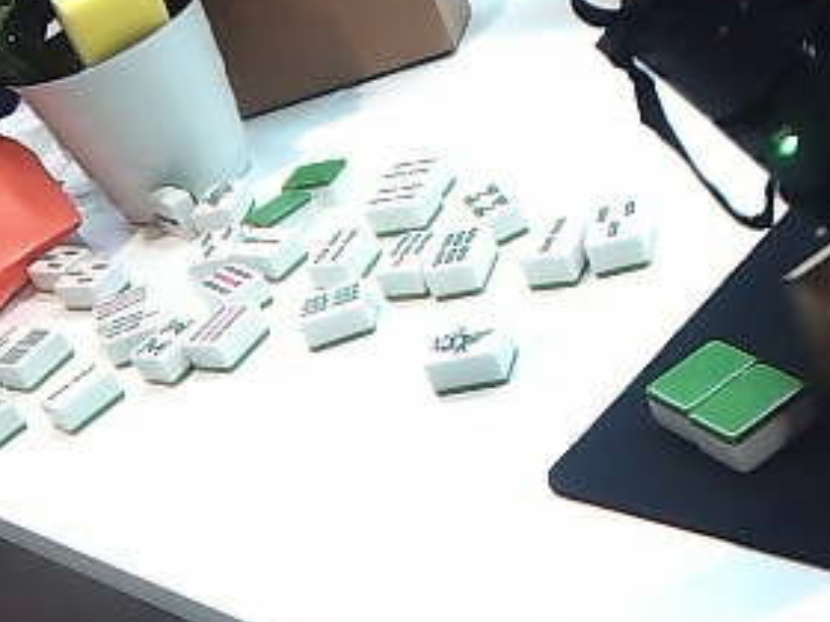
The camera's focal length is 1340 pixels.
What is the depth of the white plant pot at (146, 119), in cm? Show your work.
Physical size ≈ 13.6 cm
Edge pixels: (74, 159), (227, 81)
Size in pixels = √((227 − 74)² + (159 − 81)²) = 172 px
Distance from the camera = focal length × physical size ÷ size in pixels = 1340 × 13.6 ÷ 172 = 106.0 cm
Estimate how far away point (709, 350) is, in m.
0.62
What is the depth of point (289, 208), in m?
0.98
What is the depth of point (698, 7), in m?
0.43
